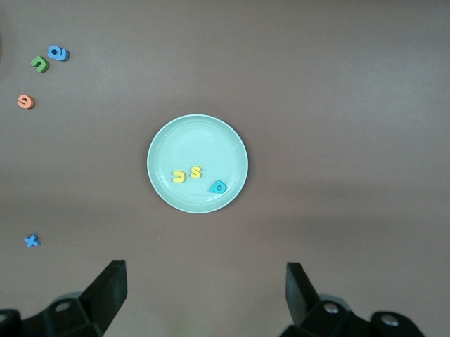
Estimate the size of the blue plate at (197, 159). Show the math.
Real span: about 19.9 cm
Opposite edges: (147, 163), (247, 163)
Apparent span = 247 - 147 = 100 px
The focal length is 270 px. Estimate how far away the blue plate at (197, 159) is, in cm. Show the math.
Distance from the camera = focal length * real span / apparent span = 270 * 19.9 / 100 = 53.7 cm
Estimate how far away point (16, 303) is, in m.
0.625
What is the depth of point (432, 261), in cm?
60.2
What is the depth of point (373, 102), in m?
0.538
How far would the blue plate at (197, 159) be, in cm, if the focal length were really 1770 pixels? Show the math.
Distance from the camera = focal length * real span / apparent span = 1770 * 19.9 / 100 = 352.2 cm
